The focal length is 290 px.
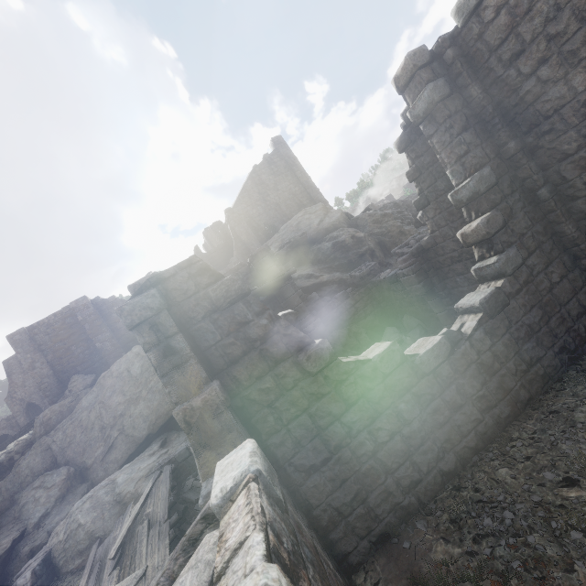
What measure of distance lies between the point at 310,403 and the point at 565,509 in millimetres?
3872

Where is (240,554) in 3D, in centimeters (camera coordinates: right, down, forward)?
(-18, 87, 97)

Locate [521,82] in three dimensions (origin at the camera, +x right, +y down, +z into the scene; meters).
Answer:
(5.02, -4.62, 6.44)

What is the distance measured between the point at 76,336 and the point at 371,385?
86.1ft

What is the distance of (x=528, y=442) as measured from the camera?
18.0ft

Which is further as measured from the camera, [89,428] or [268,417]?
[89,428]

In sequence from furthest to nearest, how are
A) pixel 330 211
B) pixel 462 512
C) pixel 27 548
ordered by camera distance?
1. pixel 330 211
2. pixel 27 548
3. pixel 462 512

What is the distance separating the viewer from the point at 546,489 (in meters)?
4.54

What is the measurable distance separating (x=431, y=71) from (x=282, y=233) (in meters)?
20.4

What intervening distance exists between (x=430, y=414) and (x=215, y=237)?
122 feet

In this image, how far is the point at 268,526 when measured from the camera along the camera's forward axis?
1.13m

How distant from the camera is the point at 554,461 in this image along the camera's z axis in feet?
16.0

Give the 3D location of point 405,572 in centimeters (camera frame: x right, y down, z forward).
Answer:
(174, 433, 454)

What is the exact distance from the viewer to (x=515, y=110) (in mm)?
6789

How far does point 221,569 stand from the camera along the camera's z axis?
1007 millimetres

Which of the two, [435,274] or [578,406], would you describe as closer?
[578,406]

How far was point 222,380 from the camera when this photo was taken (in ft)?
16.7

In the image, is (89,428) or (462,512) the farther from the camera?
(89,428)

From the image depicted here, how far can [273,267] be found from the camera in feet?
50.6

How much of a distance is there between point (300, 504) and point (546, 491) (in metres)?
3.84

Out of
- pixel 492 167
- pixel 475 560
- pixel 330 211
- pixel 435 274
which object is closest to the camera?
pixel 475 560

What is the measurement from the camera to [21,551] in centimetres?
1423

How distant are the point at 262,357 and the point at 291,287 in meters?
10.3
